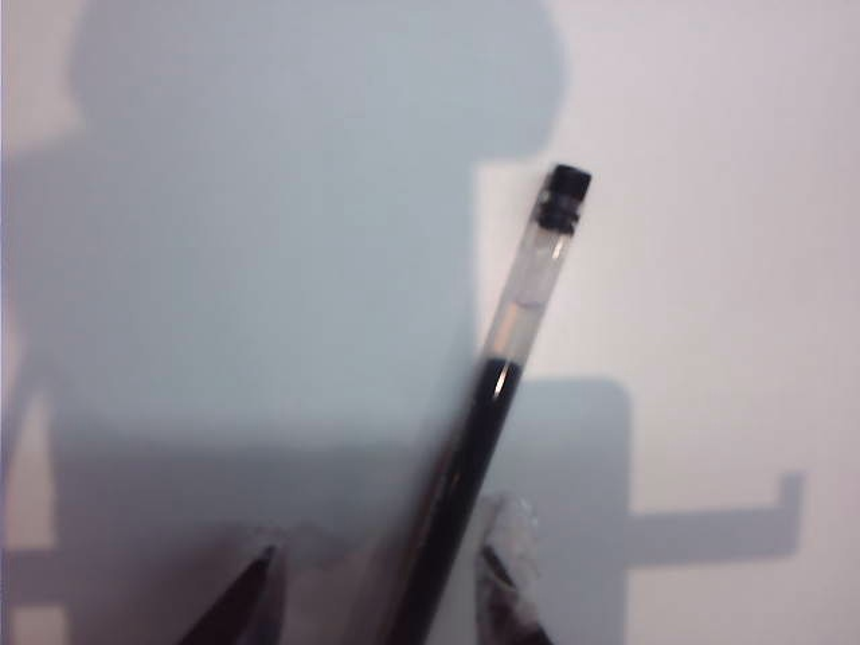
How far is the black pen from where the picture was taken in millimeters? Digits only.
118
